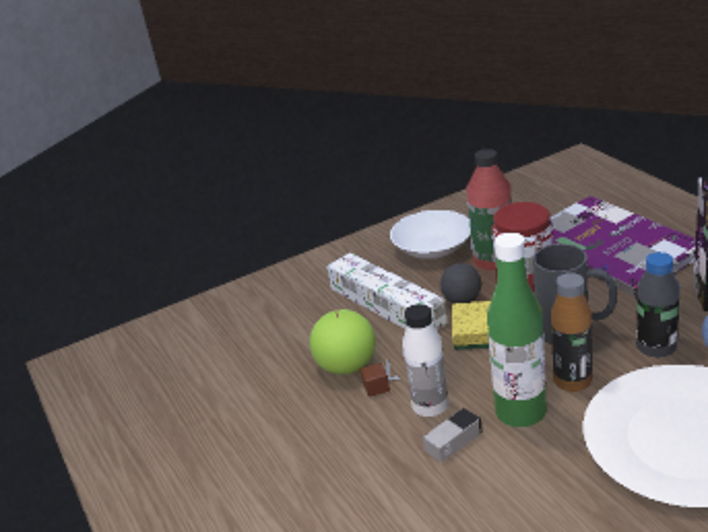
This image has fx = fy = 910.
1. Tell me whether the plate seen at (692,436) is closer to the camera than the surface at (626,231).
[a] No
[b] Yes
b
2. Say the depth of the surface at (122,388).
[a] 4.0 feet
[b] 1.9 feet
a
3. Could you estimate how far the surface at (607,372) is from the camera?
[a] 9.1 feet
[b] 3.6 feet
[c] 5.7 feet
b
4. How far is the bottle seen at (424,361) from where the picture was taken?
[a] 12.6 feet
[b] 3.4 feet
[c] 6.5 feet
b
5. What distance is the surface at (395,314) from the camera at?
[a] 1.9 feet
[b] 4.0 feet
b
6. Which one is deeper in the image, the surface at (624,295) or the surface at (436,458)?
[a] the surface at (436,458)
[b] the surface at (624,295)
b
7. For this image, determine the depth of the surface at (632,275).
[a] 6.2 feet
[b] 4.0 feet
b
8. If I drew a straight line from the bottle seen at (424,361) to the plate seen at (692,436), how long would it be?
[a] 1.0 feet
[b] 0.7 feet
a
